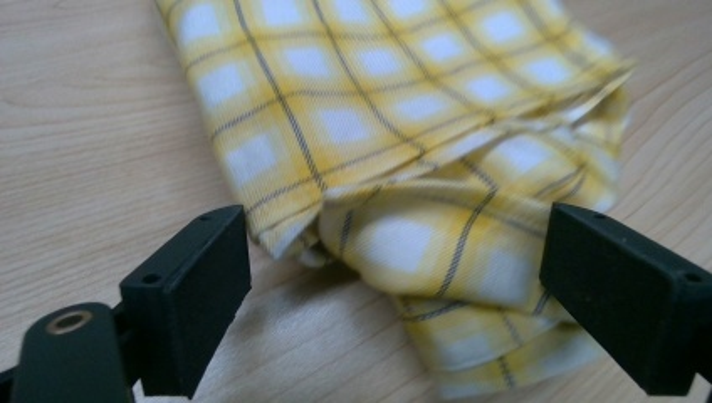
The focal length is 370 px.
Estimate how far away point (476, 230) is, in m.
0.082
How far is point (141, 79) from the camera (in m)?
0.151
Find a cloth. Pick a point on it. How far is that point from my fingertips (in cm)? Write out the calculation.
Where the fingertips would meet: pixel (387, 225), depth ≈ 11.4 cm
Cloth: pixel (413, 118), depth ≈ 11.8 cm
Forward = object depth − fingertip depth = 11.8 − 11.4 = 0.4 cm
Right of the fingertips ≈ 0.9 cm
Down from the fingertips ≈ -3.4 cm
Straight-line distance = √(forward² + right² + down²) = √(0.4² + 0.9² + (-3.4)²) = 3.5 cm
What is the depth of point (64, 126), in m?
0.136
